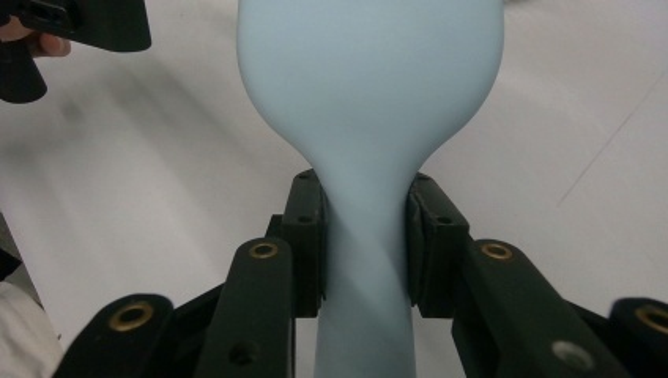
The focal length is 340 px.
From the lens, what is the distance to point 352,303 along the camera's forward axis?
0.09 m

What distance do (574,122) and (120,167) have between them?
0.26m

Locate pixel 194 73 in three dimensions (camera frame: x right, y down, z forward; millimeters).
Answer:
(-99, -82, 243)

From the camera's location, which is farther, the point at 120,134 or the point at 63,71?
the point at 63,71

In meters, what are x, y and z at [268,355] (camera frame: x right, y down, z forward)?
(-0.009, 0.023, 0.046)

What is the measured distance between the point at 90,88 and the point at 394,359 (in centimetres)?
27.5

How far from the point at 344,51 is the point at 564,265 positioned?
0.14 metres

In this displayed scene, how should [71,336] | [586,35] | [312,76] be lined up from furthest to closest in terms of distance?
[586,35], [71,336], [312,76]

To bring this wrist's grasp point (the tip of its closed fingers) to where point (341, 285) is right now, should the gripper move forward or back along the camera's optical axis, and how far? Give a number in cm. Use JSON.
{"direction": "back", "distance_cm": 2.4}

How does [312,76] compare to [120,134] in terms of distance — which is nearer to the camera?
[312,76]

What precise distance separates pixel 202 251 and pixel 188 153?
66 mm

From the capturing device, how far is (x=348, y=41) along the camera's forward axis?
0.231ft

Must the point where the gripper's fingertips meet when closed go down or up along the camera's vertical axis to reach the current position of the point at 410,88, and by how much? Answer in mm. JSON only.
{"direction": "up", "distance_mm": 28}

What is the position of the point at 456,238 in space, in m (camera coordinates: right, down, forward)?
(0.026, 0.011, 0.074)

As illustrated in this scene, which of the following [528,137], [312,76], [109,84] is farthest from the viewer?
[109,84]

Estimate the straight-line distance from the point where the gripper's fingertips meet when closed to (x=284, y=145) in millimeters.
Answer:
101

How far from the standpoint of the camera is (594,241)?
154 millimetres

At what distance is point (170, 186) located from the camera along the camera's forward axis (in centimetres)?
19.5

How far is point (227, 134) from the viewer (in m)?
0.21

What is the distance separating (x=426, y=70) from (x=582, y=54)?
0.661ft

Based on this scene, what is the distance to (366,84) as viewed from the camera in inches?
2.90

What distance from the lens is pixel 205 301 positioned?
68 mm

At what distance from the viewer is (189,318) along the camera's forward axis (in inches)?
2.54

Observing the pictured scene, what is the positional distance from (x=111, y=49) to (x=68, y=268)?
12.5 centimetres

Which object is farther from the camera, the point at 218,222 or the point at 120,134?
the point at 120,134

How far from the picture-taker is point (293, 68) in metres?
0.07

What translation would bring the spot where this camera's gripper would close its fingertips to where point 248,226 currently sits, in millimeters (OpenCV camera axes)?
(-53, 13, 64)
